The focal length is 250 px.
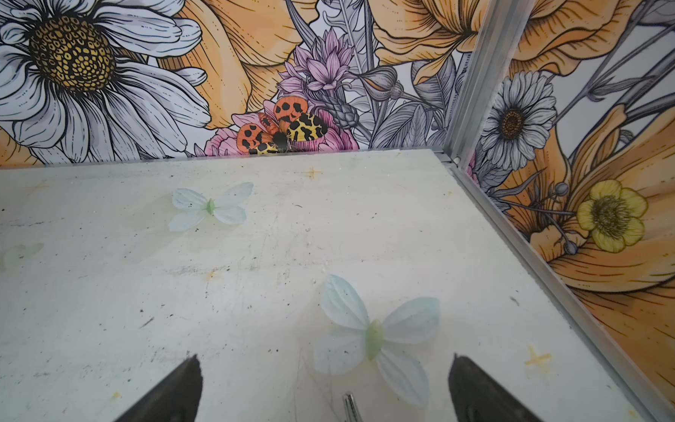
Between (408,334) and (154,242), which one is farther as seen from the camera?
(154,242)

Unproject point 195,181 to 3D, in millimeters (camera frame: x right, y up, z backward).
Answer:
(-200, 37, -349)

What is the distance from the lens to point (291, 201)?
32.3 cm

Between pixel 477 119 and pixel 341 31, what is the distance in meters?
0.250

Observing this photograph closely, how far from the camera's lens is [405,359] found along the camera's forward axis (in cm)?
18.9

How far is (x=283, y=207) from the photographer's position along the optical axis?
1.032 ft

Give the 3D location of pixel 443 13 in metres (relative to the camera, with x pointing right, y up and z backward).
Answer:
(0.143, 0.249, -0.369)

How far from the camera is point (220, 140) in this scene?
1.393ft

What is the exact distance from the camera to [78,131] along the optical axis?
0.382m

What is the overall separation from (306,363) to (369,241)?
0.439 feet

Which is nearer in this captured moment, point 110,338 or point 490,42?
point 110,338

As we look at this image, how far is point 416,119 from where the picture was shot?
17.94 inches

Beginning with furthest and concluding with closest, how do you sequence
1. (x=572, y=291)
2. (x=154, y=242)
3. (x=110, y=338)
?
(x=572, y=291) → (x=154, y=242) → (x=110, y=338)

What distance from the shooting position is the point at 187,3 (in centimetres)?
31.9

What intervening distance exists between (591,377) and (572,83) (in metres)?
0.278

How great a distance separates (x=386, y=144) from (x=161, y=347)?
1.393ft

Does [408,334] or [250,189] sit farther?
[250,189]

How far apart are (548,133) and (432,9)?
213 millimetres

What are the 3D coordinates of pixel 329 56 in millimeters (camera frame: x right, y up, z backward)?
(-13, 206, -378)

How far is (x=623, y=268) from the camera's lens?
25.2cm

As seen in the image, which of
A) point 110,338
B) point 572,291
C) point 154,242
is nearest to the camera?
point 110,338

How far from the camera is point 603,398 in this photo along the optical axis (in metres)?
0.178

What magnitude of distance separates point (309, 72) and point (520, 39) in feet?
0.938
